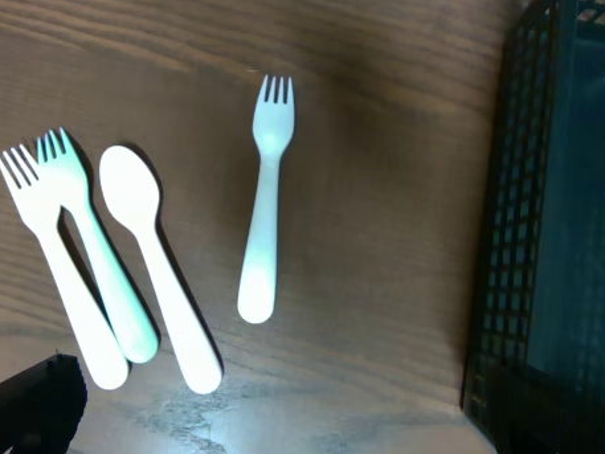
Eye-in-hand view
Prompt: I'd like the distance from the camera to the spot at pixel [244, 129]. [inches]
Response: roughly 11.1in

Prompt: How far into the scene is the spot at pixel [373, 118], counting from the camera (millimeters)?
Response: roughly 289mm

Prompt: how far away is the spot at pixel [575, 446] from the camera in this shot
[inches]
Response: roughly 2.7in

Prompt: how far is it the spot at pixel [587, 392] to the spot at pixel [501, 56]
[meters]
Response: roughly 0.224m

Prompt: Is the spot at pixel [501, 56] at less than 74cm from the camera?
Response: yes

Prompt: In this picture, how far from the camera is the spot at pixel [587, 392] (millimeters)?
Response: roughly 272mm

